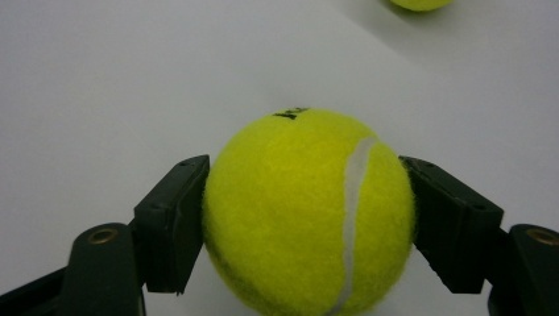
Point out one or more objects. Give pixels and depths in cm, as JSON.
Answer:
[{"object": "fuzzy yellow tennis ball", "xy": [307, 211], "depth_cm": 6.5}]

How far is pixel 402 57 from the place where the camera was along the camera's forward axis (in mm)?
188

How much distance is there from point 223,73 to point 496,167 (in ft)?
0.566

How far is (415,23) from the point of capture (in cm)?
19.8

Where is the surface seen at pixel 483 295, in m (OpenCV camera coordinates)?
(0.100, 0.067, 0.138)

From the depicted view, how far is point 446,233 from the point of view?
0.243ft

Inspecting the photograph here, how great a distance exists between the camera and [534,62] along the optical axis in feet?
0.621

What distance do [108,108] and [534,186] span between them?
0.252m

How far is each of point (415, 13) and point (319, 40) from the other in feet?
0.241

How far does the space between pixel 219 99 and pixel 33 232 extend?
0.397ft

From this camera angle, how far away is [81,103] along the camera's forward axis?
173 millimetres

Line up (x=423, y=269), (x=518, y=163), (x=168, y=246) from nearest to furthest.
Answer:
1. (x=168, y=246)
2. (x=423, y=269)
3. (x=518, y=163)

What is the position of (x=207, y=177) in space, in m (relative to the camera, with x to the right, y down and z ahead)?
(-0.022, 0.006, 0.089)

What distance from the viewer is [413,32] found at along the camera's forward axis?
195mm

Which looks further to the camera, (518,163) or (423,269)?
(518,163)

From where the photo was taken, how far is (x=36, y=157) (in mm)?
161

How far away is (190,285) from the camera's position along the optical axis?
14.0 cm

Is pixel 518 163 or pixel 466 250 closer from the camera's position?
pixel 466 250
